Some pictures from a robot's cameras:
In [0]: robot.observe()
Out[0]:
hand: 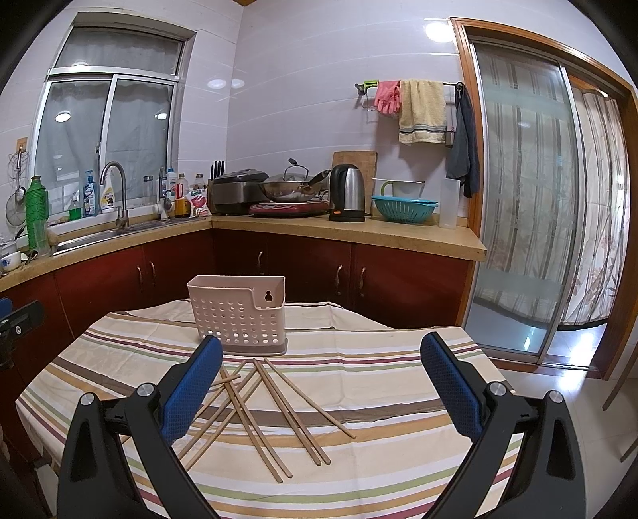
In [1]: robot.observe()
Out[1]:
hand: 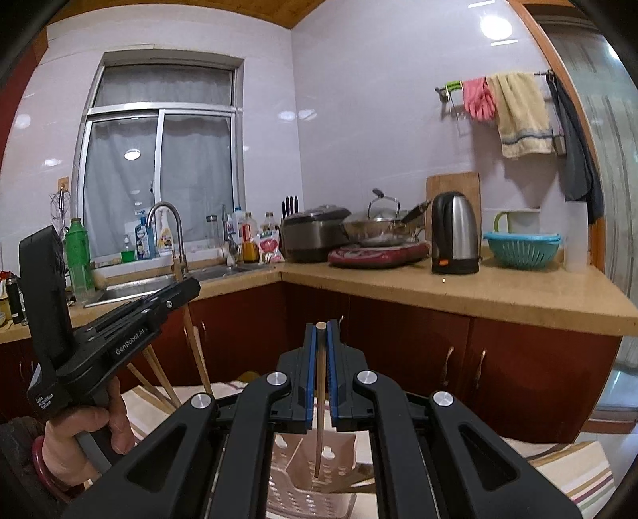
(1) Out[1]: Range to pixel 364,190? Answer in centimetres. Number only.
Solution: 128.4
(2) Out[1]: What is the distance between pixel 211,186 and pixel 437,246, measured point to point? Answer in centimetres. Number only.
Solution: 143.8
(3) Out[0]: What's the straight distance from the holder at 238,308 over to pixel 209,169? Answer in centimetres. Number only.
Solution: 159.0
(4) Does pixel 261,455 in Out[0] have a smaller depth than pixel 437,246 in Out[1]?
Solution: Yes.
